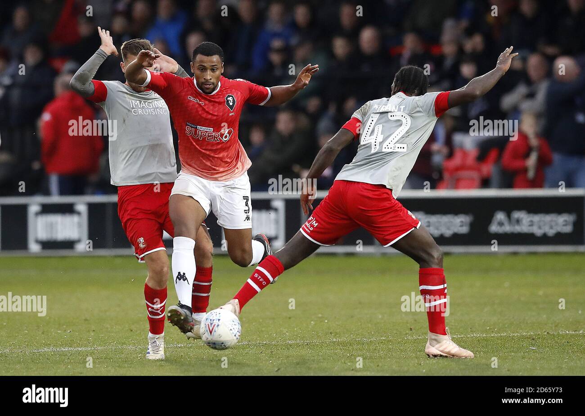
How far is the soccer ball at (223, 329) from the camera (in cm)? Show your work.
Edge pixels: (220, 307), (220, 350)
True size ≈ 27.5 cm
Apparent size = 350 - 307 = 43 px
Focal length ≈ 940 px
Distance from the camera = focal length · true size / apparent size = 940 · 27.5 / 43 = 601.2 cm
